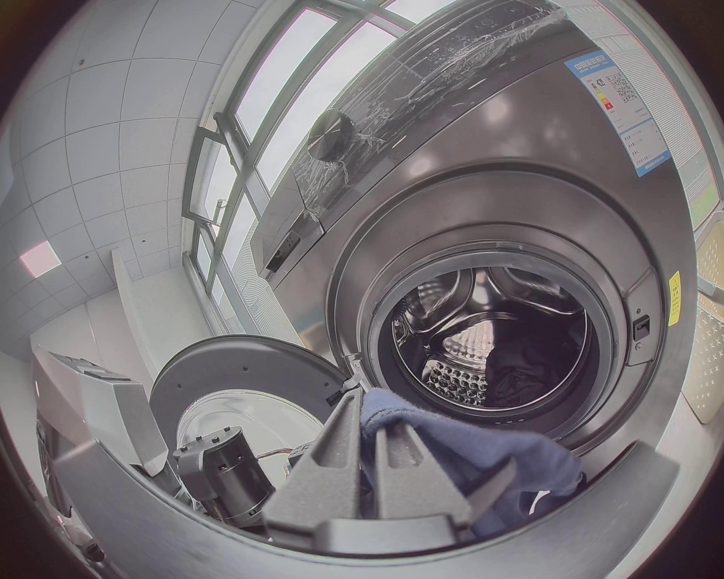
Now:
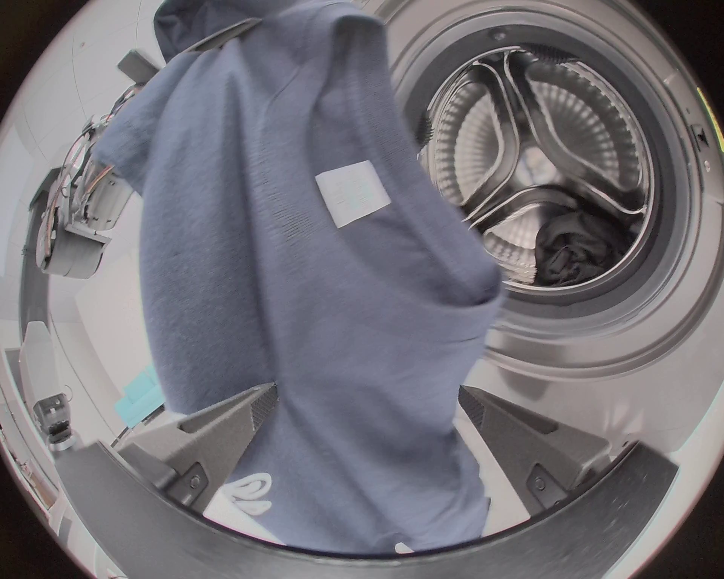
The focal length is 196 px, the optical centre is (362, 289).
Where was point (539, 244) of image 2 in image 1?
[490, 363]
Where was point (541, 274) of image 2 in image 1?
[492, 393]
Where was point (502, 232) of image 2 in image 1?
[460, 340]
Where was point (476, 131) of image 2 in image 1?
hidden
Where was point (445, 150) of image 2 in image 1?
hidden
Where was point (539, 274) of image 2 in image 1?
[491, 392]
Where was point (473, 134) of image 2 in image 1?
hidden
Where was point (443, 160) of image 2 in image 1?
hidden
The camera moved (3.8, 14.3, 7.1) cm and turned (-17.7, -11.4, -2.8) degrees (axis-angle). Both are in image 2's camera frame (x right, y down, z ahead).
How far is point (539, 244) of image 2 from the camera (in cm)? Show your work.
Same point in image 1: (490, 363)
Lens distortion: too large to triangulate
Estimated depth ≈ 24.9 cm
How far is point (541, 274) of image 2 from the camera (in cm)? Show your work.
Same point in image 1: (492, 393)
Lens distortion: too large to triangulate
Estimated depth ≈ 23.5 cm
